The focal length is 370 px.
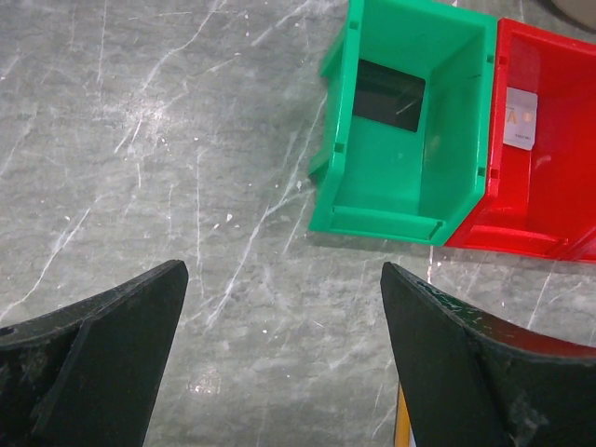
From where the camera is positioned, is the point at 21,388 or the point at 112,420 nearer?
the point at 21,388

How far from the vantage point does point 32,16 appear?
0.287 meters

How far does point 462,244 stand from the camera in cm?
31.4

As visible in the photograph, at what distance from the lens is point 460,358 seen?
79mm

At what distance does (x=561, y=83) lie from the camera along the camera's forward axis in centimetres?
33.7

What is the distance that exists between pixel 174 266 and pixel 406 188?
10.20 inches

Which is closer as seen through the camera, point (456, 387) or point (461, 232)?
point (456, 387)

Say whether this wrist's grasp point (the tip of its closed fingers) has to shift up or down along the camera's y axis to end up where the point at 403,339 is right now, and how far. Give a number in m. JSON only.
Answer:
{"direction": "down", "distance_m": 0.019}

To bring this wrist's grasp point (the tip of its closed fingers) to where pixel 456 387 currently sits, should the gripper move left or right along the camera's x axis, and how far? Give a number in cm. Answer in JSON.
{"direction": "right", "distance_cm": 3.5}

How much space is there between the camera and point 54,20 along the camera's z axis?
0.290 metres

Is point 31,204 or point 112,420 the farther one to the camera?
point 31,204

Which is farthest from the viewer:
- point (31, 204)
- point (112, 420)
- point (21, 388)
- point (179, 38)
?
point (179, 38)

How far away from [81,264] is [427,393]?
0.280 meters

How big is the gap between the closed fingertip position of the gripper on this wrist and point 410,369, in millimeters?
56

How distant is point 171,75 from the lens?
306 millimetres

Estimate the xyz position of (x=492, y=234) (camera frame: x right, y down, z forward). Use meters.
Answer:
(0.166, 0.007, 0.308)

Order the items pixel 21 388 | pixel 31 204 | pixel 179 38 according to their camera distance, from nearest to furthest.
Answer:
pixel 21 388 → pixel 31 204 → pixel 179 38

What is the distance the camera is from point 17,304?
0.908 ft

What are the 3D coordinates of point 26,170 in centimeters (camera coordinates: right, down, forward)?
(-21.2, -4.3, 28.2)

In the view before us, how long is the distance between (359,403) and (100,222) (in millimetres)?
272

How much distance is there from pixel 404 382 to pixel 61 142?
11.95 inches

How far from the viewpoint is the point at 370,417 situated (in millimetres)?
328

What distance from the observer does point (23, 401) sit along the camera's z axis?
2.48 inches

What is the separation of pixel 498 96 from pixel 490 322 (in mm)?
250

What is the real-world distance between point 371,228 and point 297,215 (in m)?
0.066

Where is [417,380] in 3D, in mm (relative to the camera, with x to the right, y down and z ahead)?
(35, 46, 107)

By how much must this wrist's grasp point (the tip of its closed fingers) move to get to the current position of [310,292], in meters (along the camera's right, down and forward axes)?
(0.011, 0.040, 0.173)
